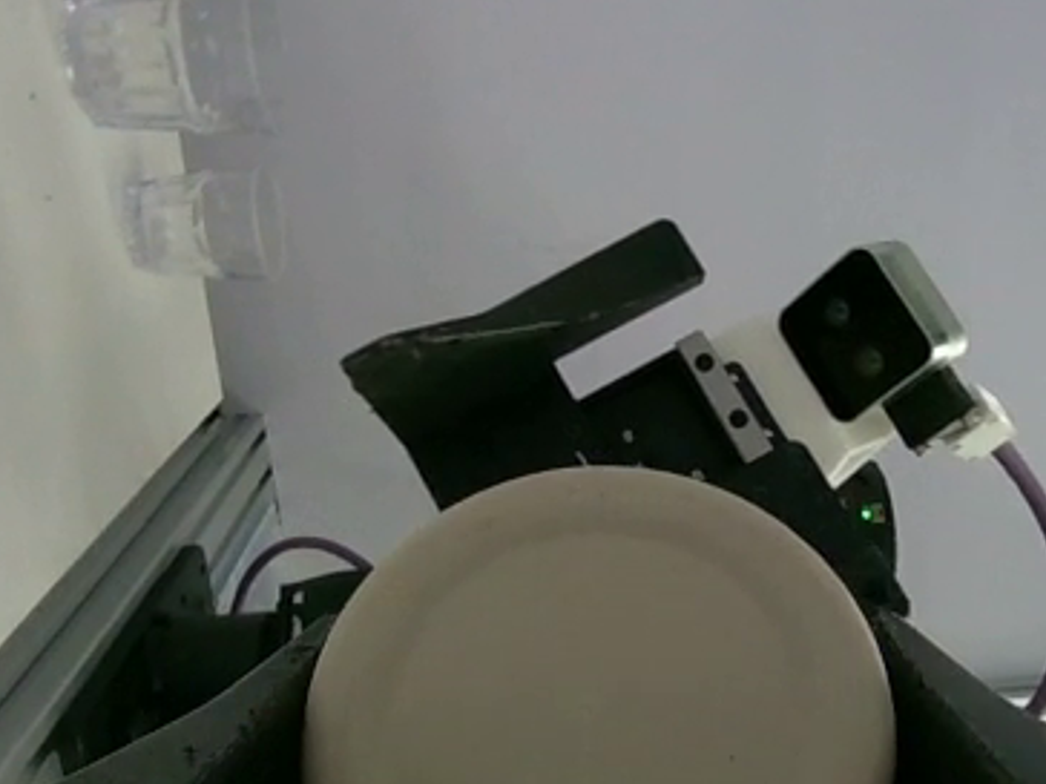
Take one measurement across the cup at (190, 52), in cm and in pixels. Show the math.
Real span ≈ 9.6 cm
Endpoints: (67, 58), (274, 48)
Apparent span = √((274 - 67)² + (58 - 48)²) = 207 px
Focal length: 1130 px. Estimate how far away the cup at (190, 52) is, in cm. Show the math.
Distance = focal length × real span / apparent span = 1130 × 9.6 / 207 = 52.4 cm
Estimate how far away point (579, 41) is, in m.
0.76
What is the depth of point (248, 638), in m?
0.56
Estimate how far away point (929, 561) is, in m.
0.94
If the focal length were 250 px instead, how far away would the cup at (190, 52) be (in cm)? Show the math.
Distance = focal length × real span / apparent span = 250 × 9.6 / 207 = 11.6 cm
